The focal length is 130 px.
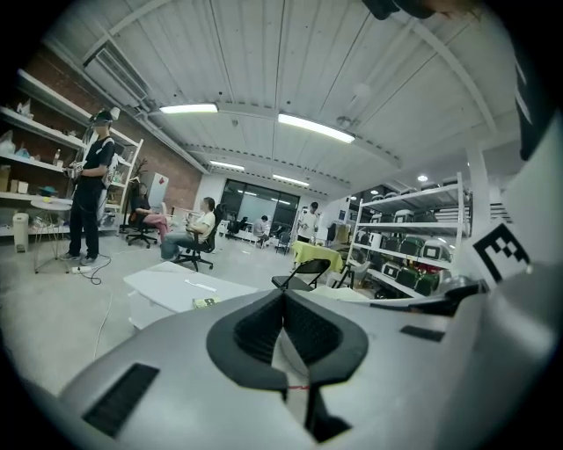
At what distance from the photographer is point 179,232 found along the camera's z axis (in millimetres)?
1699

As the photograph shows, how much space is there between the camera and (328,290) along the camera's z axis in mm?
1236

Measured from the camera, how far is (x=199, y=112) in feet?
6.827

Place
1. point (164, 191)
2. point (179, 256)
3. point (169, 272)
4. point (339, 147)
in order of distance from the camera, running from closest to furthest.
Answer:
point (169, 272) → point (179, 256) → point (339, 147) → point (164, 191)

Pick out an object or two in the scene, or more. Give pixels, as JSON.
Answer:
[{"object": "book", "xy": [204, 303]}]

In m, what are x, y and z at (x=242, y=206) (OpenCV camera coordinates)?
(-1.485, -0.763, 5.112)

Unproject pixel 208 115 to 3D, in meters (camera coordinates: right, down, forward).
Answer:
(-1.552, -2.381, 2.173)

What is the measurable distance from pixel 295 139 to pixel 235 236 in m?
4.134

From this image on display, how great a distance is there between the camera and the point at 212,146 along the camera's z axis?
360.0 cm

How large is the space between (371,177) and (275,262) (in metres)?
3.504

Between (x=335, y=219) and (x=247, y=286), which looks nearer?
(x=247, y=286)

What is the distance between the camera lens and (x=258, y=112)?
184.1cm

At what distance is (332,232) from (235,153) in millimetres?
4968

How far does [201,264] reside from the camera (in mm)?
2120

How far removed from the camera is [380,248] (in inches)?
79.02

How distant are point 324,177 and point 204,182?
14.990ft

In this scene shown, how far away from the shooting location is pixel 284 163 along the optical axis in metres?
3.878

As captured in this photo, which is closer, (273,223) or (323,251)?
(323,251)
